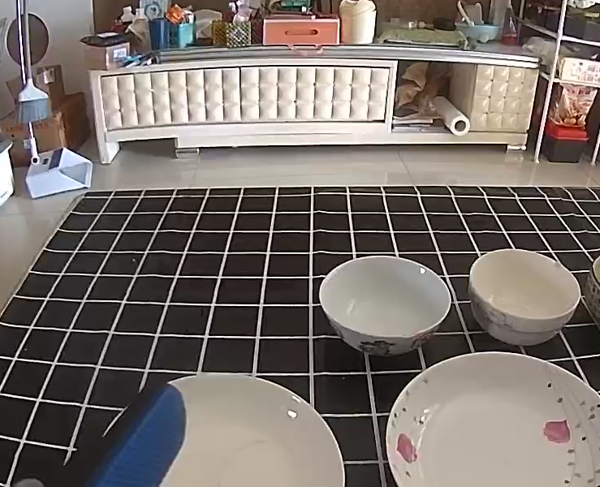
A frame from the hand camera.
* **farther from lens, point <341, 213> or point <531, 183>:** Point <531, 183>
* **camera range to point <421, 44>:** 1.7 meters
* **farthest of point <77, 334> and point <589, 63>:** Point <589, 63>
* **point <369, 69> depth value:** 1.7 meters
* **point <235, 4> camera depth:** 1.6 meters
